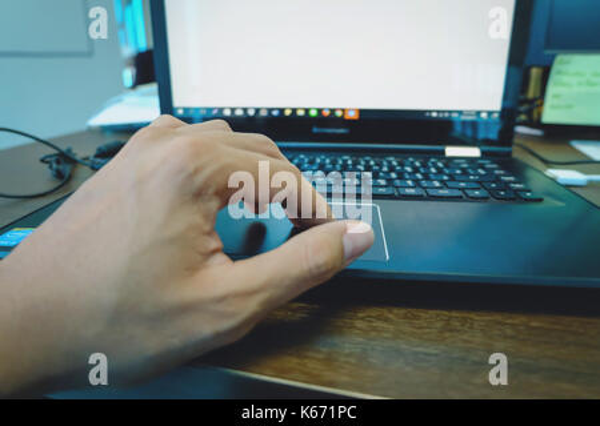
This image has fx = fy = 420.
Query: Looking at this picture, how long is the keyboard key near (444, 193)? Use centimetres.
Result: 2.1 centimetres
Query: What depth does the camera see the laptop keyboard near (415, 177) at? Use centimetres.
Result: 28.6 centimetres
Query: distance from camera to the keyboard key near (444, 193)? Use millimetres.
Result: 258 millimetres
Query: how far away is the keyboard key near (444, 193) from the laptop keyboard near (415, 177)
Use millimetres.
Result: 32 millimetres
